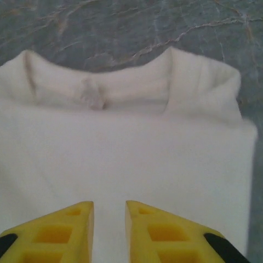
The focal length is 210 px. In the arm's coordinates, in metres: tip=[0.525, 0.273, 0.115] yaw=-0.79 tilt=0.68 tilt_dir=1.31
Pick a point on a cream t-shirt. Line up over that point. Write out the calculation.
Cream t-shirt: pixel (96, 148)
Spot straight below the gripper: (148, 186)
Offset right in the image: about -0.042 m
Offset up in the image: about 0.030 m
Image right, in the arm's axes = (cos(yaw), sin(yaw)) = (cos(-0.79), sin(-0.79)) = (0.704, -0.710)
Image up, in the arm's axes = (-sin(yaw), cos(yaw)) = (0.710, 0.704)
Move = offset right * image right + offset up * image up = -0.042 * (0.704, -0.710) + 0.030 * (0.710, 0.704) = (-0.008, 0.051) m
Target = tip + move = (0.525, 0.273) + (-0.008, 0.051) = (0.517, 0.324) m
Distance to move = sqrt((-0.008)^2 + 0.051^2) = 0.052 m
Lined up already (within 0.02 m)? 0.052 >= 0.02, so no
